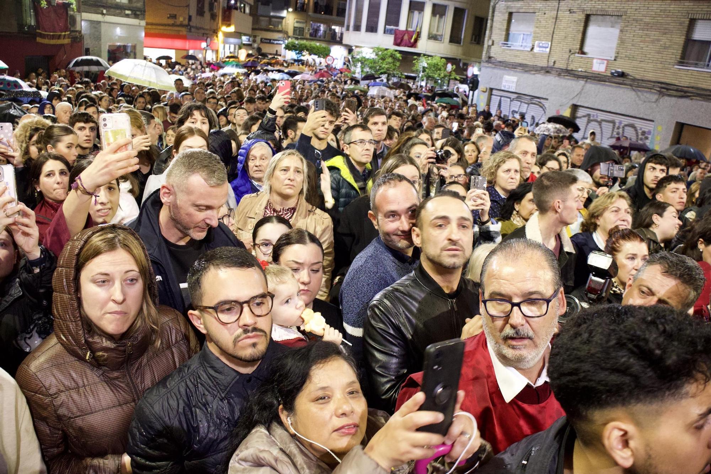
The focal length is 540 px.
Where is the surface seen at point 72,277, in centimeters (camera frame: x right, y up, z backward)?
(-118, -17, -224)

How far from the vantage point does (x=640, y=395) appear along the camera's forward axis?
1325mm

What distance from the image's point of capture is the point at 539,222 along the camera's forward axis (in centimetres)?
426

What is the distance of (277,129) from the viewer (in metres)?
8.33

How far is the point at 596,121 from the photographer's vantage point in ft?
61.3

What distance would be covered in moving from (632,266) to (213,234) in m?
2.87

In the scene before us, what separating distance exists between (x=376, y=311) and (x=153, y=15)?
44.7 meters

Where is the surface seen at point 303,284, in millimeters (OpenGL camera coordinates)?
(-307, -283, -3189)

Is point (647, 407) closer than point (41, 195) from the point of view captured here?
Yes

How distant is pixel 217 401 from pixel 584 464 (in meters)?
1.37

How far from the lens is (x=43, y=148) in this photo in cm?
483

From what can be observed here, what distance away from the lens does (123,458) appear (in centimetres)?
220

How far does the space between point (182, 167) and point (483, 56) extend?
2450cm

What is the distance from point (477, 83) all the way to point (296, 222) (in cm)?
2415

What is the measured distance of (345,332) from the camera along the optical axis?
316cm

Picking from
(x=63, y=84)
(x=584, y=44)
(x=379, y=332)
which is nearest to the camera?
(x=379, y=332)

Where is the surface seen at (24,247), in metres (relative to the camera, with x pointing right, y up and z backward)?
(-1.61, -0.05, -2.62)

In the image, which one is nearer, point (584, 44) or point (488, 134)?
point (488, 134)

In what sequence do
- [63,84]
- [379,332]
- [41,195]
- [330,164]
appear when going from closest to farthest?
[379,332], [41,195], [330,164], [63,84]

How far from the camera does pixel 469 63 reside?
1681 inches

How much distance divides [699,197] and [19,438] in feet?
23.5

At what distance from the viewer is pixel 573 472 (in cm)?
151

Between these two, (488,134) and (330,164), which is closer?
(330,164)
